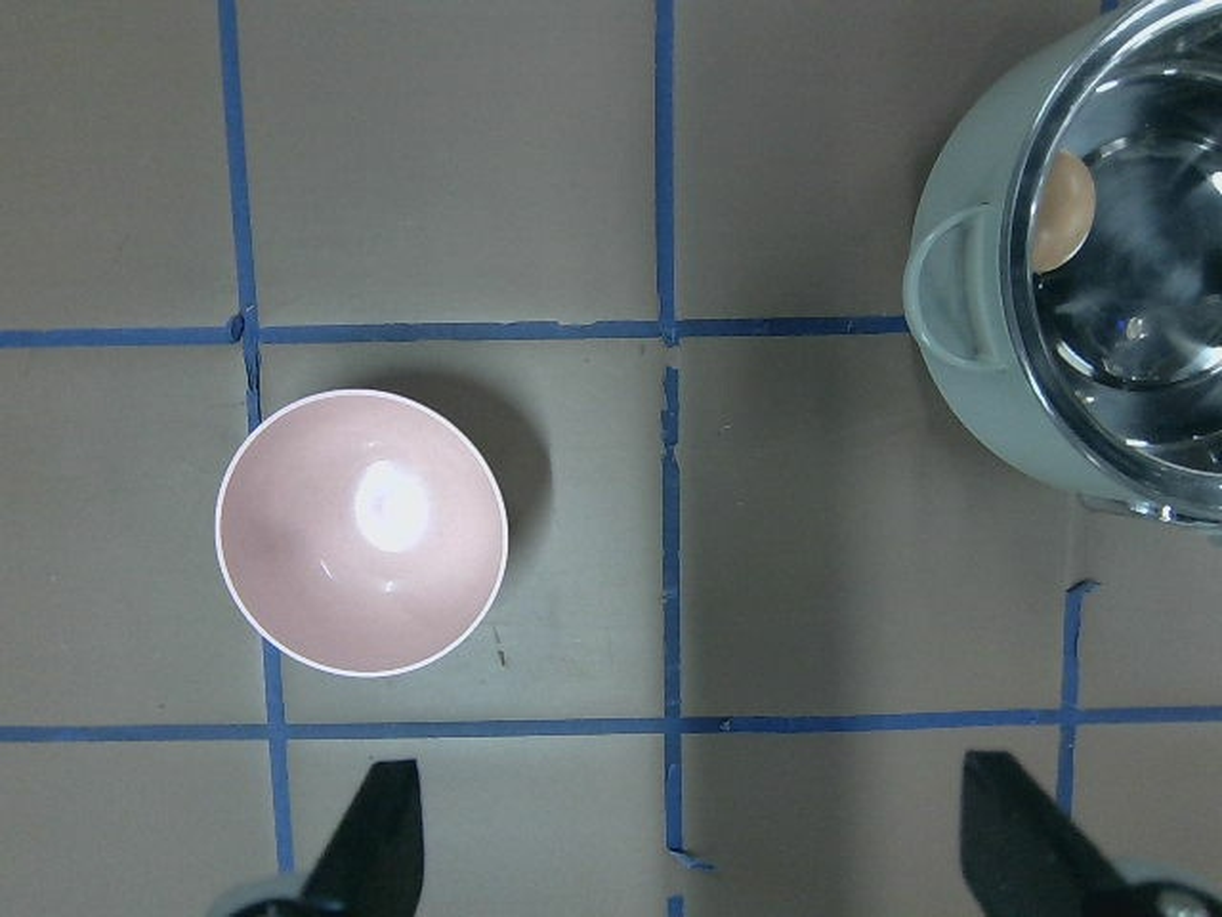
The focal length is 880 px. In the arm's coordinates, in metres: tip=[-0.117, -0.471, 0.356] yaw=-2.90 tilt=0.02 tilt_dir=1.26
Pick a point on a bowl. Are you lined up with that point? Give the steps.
Bowl: at (363, 526)
Going straight down, the gripper lands at: (644, 486)
Gap right in the picture ≈ -0.162 m
Gap up in the picture ≈ -0.022 m
Picture right, in the arm's axes = (cos(yaw), sin(yaw)) = (cos(-2.90), sin(-2.90)) = (-0.971, -0.239)
Picture up, in the arm's axes = (-sin(yaw), cos(yaw)) = (0.239, -0.971)
Move = gap right · picture right + gap up · picture up = -0.162 · (-0.971, -0.239) + (-0.022) · (0.239, -0.971) = (0.152, 0.060) m
New position = tip + move = (-0.117, -0.471) + (0.152, 0.060) = (0.035, -0.411) m
Length of the move = √(0.152² + 0.060²) = 0.163 m
Lined up (within 0.02 m)? 0.163 ≥ 0.02, so no
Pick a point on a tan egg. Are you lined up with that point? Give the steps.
Tan egg: at (1066, 199)
Going straight down, the gripper lands at: (644, 486)
Gap right in the picture ≈ 0.200 m
Gap up in the picture ≈ 0.147 m
Picture right, in the arm's axes = (cos(yaw), sin(yaw)) = (cos(-2.90), sin(-2.90)) = (-0.971, -0.239)
Picture up, in the arm's axes = (-sin(yaw), cos(yaw)) = (0.239, -0.971)
Move = gap right · picture right + gap up · picture up = 0.200 · (-0.971, -0.239) + 0.147 · (0.239, -0.971) = (-0.159, -0.191) m
New position = tip + move = (-0.117, -0.471) + (-0.159, -0.191) = (-0.276, -0.662) m
Length of the move = √((-0.159)² + (-0.191)²) = 0.249 m
Lined up (within 0.02 m)? 0.249 ≥ 0.02, so no
